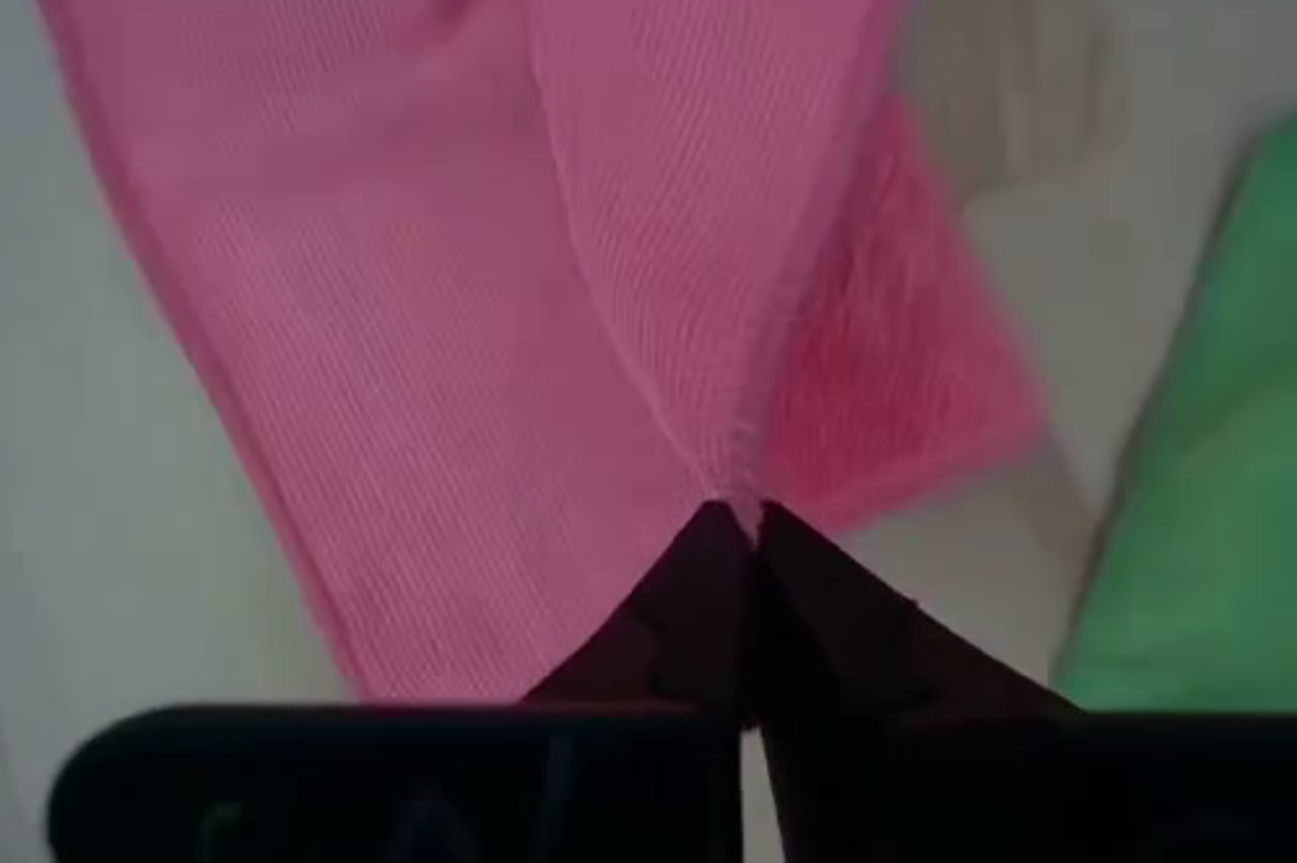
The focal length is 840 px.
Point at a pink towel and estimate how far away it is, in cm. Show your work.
Location: (560, 269)
Edge pixels: (179, 337), (906, 136)
Span in pixels = √((906 − 179)² + (337 − 136)²) = 754 px
Real span ≈ 16.8 cm
Depth = focal length × real span ÷ span in pixels = 840 × 16.8 ÷ 754 = 18.7 cm
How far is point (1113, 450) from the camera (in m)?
0.176
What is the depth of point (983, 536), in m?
0.177
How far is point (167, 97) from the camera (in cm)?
19.2
